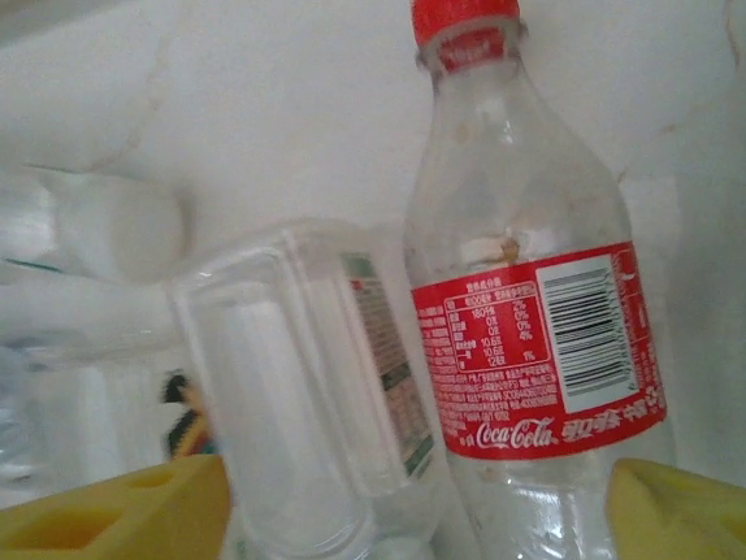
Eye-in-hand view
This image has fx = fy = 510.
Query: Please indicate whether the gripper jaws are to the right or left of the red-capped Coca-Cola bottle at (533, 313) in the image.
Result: left
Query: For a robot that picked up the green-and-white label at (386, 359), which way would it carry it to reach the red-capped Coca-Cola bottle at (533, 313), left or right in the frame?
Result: right
